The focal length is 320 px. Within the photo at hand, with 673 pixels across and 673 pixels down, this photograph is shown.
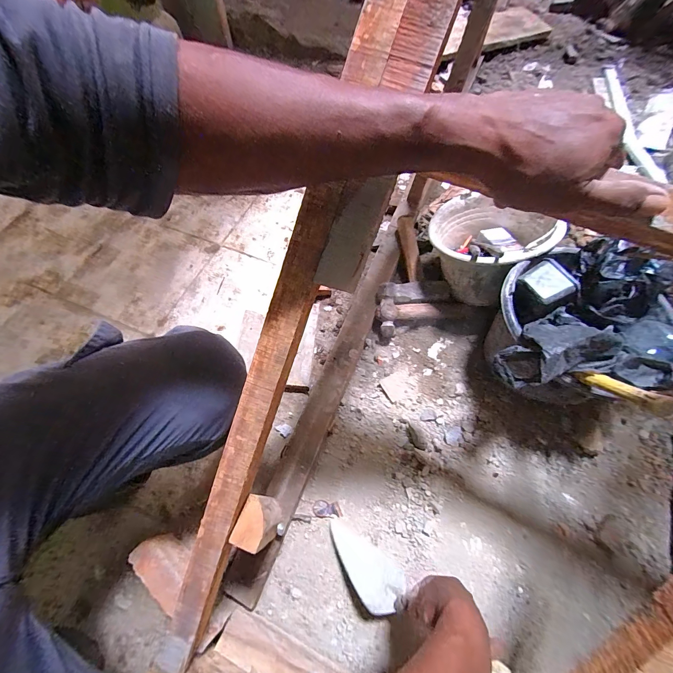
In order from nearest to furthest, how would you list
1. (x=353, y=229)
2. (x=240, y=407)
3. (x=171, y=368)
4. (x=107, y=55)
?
(x=107, y=55)
(x=353, y=229)
(x=240, y=407)
(x=171, y=368)

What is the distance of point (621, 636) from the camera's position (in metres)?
0.289

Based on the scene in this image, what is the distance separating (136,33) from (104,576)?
0.739m

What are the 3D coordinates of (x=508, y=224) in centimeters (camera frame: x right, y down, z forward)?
(38.5, -24.9, 71.1)

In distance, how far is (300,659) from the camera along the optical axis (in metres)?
0.462

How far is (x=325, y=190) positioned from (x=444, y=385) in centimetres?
50.5

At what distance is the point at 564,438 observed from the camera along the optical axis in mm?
605

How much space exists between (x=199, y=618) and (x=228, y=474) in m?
0.191

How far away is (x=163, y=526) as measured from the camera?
1.853ft

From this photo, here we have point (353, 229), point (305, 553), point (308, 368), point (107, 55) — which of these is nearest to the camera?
point (107, 55)

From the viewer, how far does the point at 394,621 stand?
499 mm

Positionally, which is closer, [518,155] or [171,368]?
[518,155]

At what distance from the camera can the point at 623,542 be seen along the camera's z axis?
0.545m

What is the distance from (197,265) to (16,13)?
0.700 metres

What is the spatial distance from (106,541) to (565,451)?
0.851m

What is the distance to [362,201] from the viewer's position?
0.279 m

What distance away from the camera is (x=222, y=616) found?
460mm

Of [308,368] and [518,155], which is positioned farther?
[308,368]

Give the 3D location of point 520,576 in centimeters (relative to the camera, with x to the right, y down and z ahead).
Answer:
(30.6, 39.9, 52.9)

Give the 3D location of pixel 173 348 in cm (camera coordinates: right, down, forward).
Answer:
(-19.3, 1.5, 37.8)

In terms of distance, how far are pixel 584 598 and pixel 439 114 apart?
727 millimetres

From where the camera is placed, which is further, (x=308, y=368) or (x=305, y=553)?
(x=308, y=368)

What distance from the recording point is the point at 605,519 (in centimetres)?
56.1
